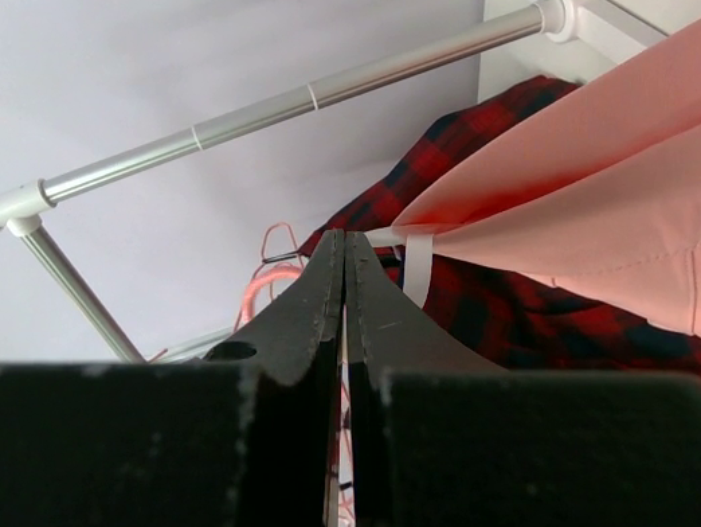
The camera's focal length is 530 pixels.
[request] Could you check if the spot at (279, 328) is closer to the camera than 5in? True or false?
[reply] true
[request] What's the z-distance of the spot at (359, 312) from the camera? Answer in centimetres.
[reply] about 9.4cm
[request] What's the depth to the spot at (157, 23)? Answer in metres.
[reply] about 0.670m
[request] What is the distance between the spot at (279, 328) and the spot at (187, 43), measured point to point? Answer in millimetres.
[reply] about 731mm
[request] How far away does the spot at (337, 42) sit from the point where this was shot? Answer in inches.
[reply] about 31.1in
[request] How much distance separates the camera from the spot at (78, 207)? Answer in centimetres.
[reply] about 85.0cm
